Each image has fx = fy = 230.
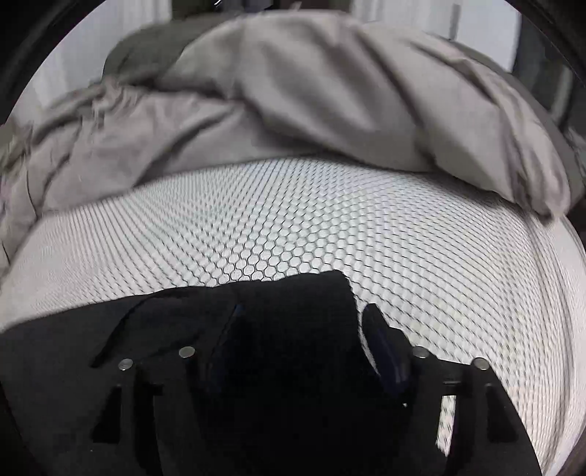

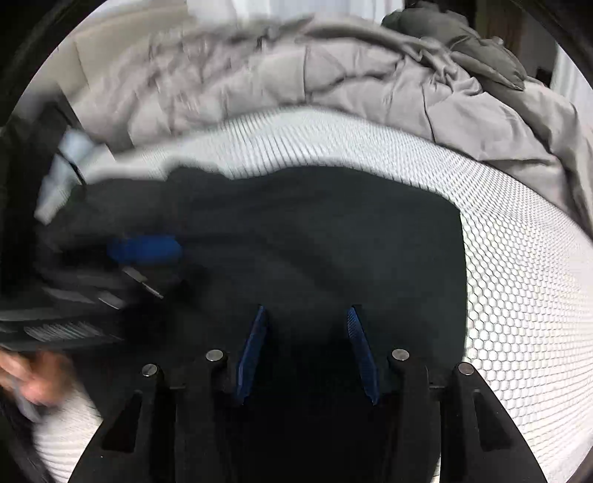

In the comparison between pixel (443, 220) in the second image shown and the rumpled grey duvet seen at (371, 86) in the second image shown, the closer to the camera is pixel (443, 220) in the second image shown.
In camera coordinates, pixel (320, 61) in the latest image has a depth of 32 cm.
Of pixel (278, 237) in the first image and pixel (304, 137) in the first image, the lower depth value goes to pixel (278, 237) in the first image.
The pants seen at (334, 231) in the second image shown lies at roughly 17 cm from the camera.
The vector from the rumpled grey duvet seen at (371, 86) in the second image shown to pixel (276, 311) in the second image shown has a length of 41 cm.
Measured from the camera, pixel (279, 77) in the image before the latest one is 20 cm away.
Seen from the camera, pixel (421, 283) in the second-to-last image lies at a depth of 17 cm.
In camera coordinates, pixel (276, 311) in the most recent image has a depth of 13 cm.
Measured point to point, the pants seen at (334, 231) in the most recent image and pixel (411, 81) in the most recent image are 36 cm apart.
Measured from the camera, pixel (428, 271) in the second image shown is 15 cm away.
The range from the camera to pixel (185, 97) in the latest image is 35 cm.
